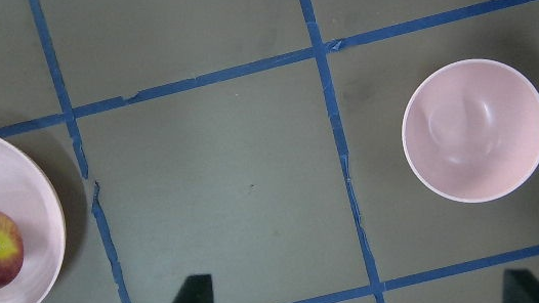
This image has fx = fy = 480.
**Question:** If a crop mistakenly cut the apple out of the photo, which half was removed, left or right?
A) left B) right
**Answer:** A)

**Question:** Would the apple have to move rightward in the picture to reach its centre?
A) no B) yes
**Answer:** B)

